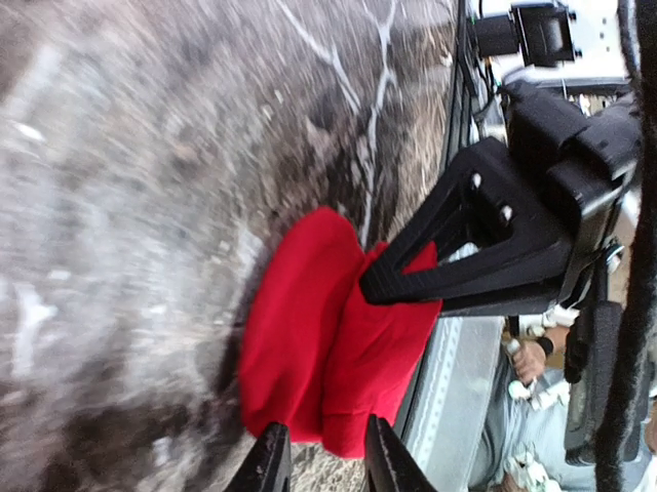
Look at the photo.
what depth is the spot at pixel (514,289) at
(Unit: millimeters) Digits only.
123
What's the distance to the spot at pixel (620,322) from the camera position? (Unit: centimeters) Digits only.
8.1
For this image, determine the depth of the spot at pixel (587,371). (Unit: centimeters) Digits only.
8.4
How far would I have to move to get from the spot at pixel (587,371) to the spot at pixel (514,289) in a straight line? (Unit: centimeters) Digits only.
4.6
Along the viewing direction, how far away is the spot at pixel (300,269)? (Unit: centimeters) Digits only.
11.4
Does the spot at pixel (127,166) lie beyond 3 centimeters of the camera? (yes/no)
Yes
